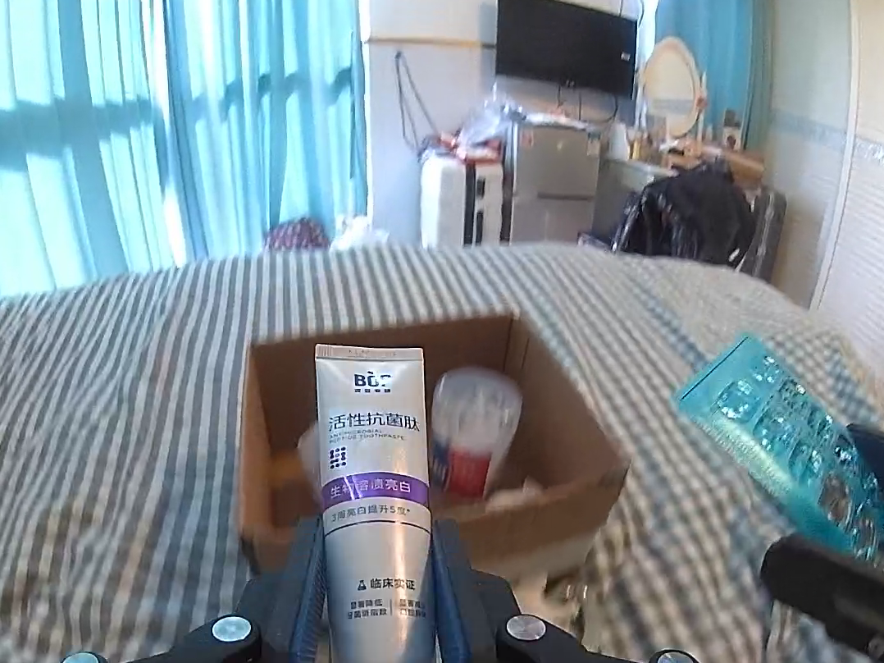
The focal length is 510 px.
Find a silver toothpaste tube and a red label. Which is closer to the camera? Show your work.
Silver toothpaste tube: at (375, 501), depth: about 11.3 cm
Red label: at (469, 473), depth: about 34.9 cm
Comparison: 11.3 < 34.9
Closer: silver toothpaste tube
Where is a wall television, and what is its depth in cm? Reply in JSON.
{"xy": [567, 42], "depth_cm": 171.4}
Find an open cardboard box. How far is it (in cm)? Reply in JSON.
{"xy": [567, 493], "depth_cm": 25.0}
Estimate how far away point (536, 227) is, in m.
1.94
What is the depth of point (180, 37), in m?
1.66
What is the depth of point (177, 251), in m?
2.22
